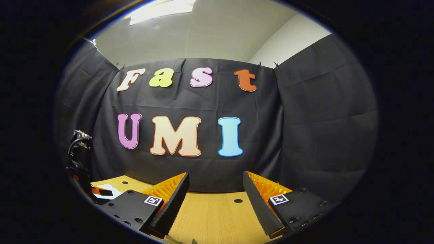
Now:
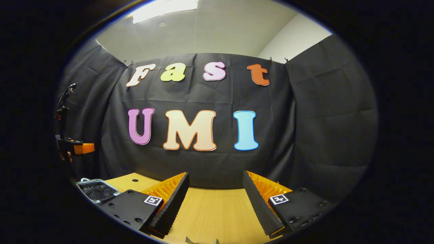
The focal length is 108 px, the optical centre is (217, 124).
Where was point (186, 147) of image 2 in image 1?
[172, 152]
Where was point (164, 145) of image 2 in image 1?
[151, 150]
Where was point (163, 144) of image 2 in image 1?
[150, 149]
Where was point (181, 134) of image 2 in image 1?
[167, 140]
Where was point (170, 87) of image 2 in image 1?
[157, 93]
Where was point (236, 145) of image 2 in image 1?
[220, 151]
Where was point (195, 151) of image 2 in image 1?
[180, 156]
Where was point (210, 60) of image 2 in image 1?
[198, 65]
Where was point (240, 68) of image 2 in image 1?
[227, 74]
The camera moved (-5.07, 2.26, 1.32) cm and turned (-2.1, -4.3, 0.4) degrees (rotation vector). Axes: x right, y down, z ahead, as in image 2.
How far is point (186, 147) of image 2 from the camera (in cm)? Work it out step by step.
Same point in image 1: (172, 152)
Lens distortion: too large to triangulate
Depth by eye ≈ 68.9 cm
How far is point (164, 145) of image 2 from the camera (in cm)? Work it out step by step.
Same point in image 1: (151, 150)
Lens distortion: too large to triangulate
Depth by eye ≈ 67.4 cm
